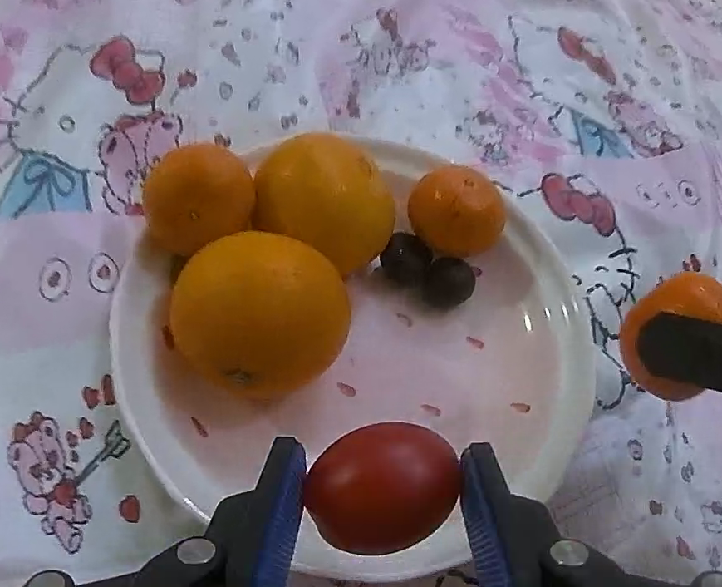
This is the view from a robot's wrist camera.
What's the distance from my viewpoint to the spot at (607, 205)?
It's about 267 millimeters away.

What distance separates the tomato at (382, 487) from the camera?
The depth is 106 millimeters.

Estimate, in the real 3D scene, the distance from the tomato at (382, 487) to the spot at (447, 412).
About 109 millimeters.

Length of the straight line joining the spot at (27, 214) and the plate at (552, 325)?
roughly 243 millimeters

